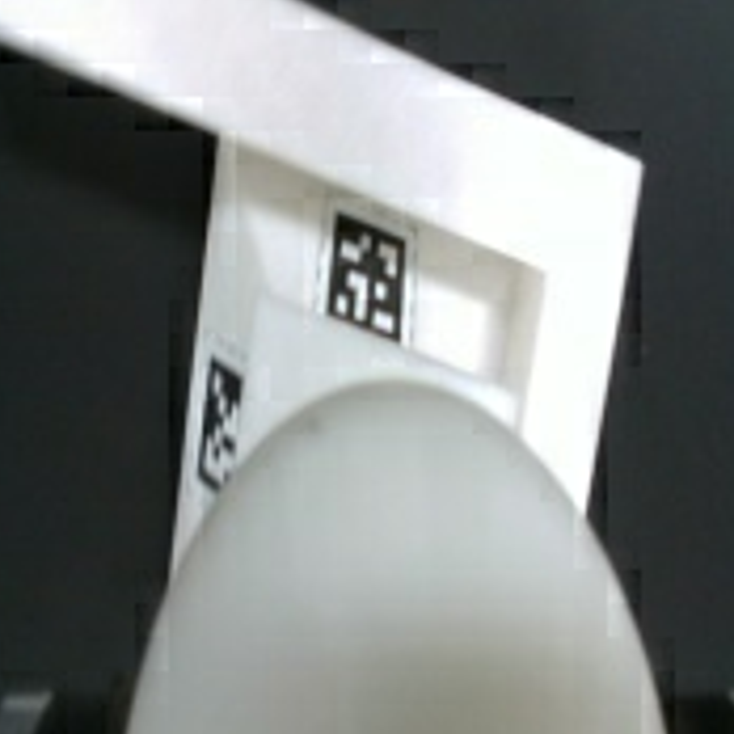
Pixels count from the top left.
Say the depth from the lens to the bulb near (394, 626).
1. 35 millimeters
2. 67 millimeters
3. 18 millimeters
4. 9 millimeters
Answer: 2
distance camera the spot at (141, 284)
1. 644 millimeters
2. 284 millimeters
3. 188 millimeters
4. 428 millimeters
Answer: 3
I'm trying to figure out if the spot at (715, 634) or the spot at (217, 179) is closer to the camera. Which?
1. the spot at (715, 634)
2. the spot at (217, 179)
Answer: 2
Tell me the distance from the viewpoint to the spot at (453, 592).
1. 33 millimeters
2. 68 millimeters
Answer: 2
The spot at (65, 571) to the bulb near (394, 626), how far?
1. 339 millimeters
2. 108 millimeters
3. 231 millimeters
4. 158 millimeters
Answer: 4
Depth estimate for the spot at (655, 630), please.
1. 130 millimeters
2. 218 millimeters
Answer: 2
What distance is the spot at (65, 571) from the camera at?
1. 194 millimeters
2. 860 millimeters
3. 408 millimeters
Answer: 1
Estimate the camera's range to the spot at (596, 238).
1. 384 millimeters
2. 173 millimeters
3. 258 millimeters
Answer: 2
